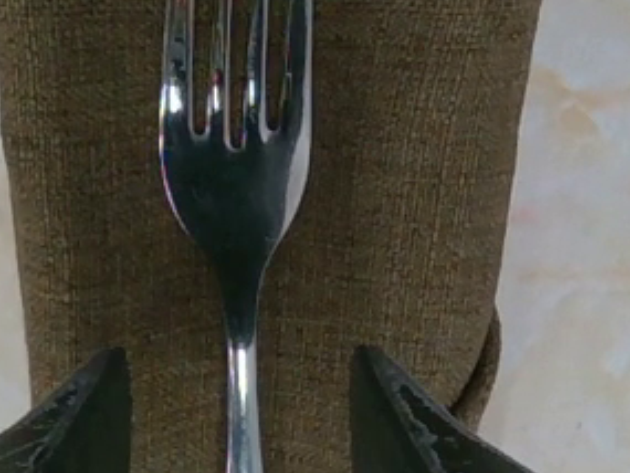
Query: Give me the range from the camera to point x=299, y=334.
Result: 16.7 centimetres
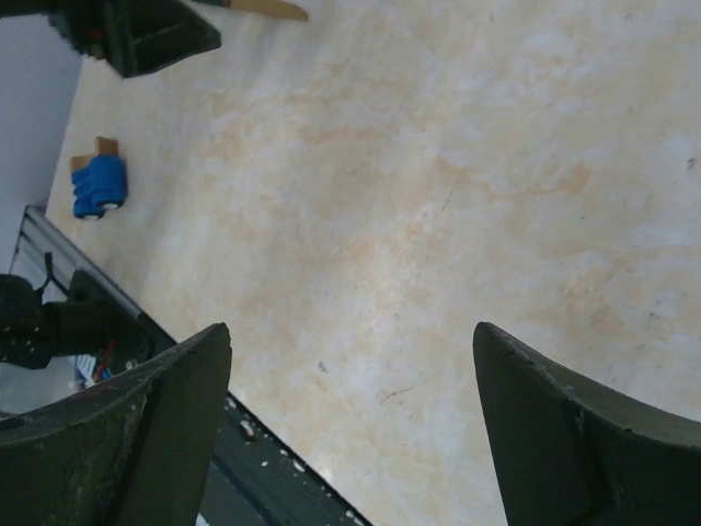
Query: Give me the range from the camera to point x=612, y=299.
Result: 26.1 centimetres
